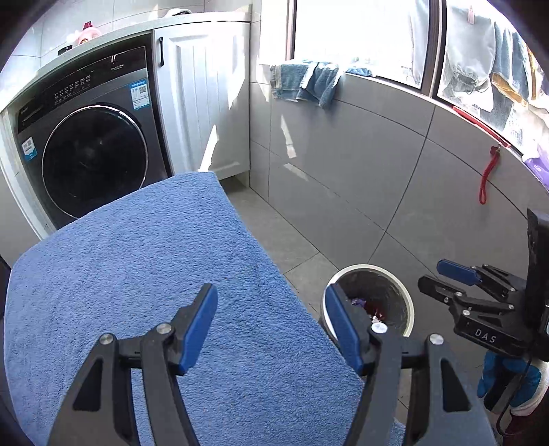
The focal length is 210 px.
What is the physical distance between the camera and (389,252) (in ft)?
1.871

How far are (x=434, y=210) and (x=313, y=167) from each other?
436mm

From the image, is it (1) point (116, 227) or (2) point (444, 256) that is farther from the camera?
(2) point (444, 256)

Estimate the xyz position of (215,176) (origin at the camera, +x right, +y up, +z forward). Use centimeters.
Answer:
(-11.9, 11.7, 43.1)

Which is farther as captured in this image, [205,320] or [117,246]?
[117,246]

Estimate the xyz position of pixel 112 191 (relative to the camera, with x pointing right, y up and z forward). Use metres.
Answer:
(-0.647, 0.161, 0.666)

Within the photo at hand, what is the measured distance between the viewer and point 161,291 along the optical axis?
9.12 inches

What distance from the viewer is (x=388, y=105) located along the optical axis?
0.380 m

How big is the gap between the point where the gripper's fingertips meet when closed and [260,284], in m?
0.122

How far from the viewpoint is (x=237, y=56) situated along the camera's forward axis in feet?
2.158

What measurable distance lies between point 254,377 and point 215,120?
935 mm

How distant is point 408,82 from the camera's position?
0.403 m

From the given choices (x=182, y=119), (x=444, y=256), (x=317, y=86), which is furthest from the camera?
(x=182, y=119)

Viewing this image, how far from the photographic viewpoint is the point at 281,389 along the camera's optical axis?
6.45 inches

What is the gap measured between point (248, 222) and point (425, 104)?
86.4 centimetres

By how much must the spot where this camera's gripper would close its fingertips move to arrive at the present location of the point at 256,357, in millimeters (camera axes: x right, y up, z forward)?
(-15, -94, 57)

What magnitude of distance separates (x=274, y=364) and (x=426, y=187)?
1.588 ft

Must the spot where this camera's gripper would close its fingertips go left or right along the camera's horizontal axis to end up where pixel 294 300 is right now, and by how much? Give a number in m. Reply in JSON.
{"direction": "right", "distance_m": 0.028}

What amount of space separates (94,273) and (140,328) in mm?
134

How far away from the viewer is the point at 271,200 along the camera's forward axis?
1.066 metres

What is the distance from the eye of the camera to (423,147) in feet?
1.176

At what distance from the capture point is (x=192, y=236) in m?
0.297

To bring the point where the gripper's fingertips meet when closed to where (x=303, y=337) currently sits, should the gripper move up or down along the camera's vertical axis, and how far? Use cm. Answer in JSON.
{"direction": "down", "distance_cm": 7.8}

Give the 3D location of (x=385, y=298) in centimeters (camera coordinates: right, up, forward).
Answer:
(32.7, -19.4, 51.8)

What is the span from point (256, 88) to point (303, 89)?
34.0cm

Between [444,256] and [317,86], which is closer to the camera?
[444,256]

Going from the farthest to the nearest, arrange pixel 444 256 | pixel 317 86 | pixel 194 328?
1. pixel 317 86
2. pixel 444 256
3. pixel 194 328
